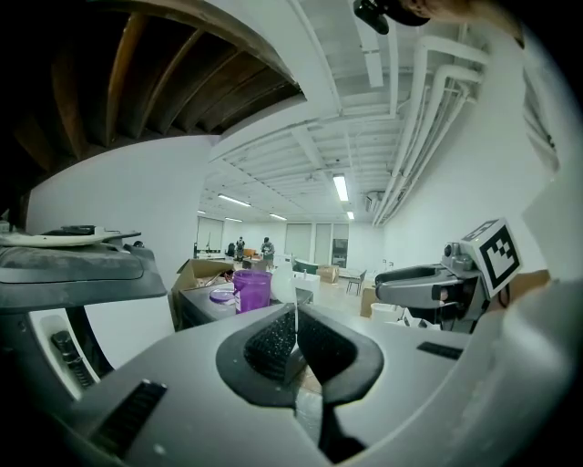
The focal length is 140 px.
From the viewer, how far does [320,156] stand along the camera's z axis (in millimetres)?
2011

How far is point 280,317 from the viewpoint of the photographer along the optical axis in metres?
0.088

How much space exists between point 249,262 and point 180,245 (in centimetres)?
346.7

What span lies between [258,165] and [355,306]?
382.0 cm

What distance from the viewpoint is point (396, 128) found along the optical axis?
1.182m

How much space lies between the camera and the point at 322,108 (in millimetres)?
997

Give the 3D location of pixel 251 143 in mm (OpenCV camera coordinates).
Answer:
(-528, -1182, 1550)

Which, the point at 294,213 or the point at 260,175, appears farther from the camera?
the point at 294,213

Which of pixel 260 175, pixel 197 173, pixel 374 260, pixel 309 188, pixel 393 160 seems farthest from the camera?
pixel 374 260

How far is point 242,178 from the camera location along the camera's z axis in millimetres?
2874

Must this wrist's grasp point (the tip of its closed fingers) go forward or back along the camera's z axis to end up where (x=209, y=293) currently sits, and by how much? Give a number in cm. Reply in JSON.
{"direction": "forward", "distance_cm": 51.6}

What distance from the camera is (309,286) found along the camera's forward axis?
3.178m

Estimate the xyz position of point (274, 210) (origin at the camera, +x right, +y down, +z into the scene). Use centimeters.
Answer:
(-69.2, -95.1, 515.8)

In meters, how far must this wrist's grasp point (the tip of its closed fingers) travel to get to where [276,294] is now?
0.033

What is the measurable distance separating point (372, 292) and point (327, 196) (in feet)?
8.683

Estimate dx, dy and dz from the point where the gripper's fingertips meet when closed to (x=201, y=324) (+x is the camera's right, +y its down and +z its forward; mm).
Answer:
(-383, 313, 339)

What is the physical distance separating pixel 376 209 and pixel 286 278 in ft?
14.489

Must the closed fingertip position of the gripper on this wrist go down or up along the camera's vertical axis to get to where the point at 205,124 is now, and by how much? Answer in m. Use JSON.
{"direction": "up", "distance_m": 1.341}

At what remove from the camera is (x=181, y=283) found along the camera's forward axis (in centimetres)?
95.4

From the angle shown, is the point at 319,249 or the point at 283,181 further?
the point at 319,249

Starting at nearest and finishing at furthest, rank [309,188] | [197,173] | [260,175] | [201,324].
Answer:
[201,324] → [197,173] → [260,175] → [309,188]

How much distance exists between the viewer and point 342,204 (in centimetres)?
396.2

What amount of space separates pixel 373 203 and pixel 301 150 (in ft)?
7.848

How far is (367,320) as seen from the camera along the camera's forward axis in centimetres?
7.0

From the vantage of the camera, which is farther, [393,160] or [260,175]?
[260,175]

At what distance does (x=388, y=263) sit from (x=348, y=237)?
1748mm

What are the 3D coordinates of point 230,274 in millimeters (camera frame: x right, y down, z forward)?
(-681, 428, 1415)
